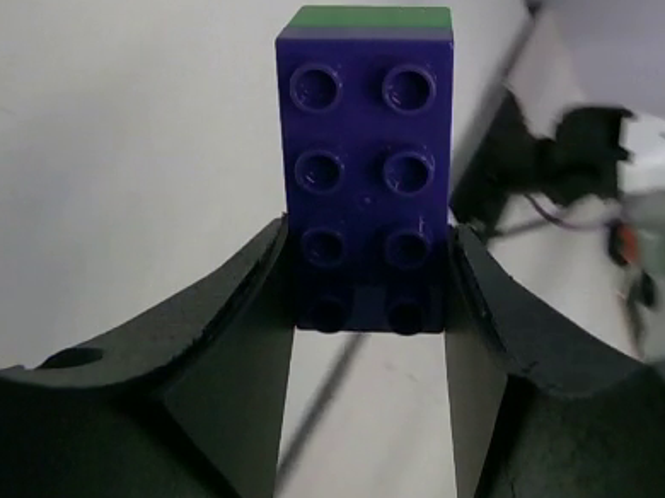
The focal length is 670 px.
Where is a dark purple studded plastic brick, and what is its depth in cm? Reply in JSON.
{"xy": [367, 188], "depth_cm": 12.5}
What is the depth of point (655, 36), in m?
0.861
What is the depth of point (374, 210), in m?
0.127
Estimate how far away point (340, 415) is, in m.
0.487
